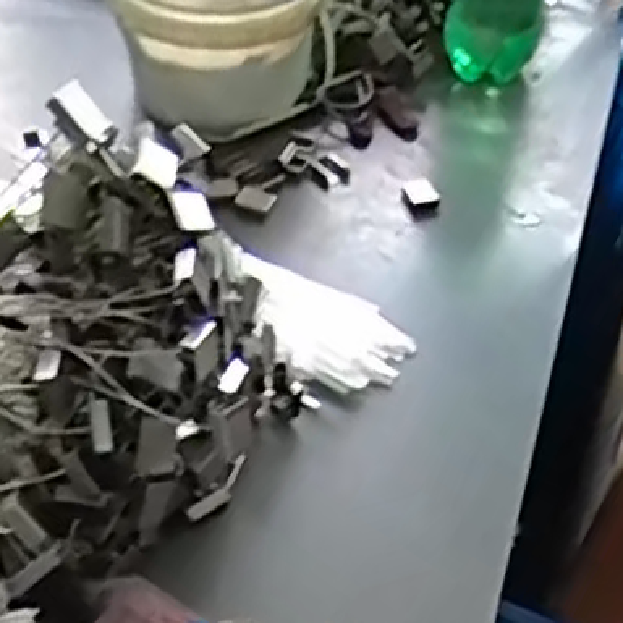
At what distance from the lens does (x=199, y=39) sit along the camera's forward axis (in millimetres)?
1094

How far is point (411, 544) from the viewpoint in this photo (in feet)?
2.63

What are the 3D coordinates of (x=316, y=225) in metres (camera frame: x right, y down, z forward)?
(0.006, -0.081, 1.039)

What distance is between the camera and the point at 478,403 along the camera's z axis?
90.0 centimetres

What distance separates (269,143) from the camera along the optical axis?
1136 millimetres

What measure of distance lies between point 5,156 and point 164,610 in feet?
2.14

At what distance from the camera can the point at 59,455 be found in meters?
0.64

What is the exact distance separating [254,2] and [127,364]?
28.83 inches

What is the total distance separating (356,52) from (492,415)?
0.53m

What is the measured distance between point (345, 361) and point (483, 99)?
20.55 inches

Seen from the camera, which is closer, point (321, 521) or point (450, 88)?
point (321, 521)

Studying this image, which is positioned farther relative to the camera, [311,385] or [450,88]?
[450,88]

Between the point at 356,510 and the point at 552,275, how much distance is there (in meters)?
0.36

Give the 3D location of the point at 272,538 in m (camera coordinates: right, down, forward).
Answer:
(-0.030, 0.174, 0.808)

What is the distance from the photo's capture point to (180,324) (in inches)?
26.62

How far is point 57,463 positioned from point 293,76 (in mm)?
660

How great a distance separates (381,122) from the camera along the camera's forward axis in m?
1.20

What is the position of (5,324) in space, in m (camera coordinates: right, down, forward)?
(-0.193, 0.010, 0.697)

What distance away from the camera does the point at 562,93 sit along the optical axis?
4.170ft

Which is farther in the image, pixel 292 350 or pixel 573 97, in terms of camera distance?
pixel 573 97

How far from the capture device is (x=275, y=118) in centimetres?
120.9
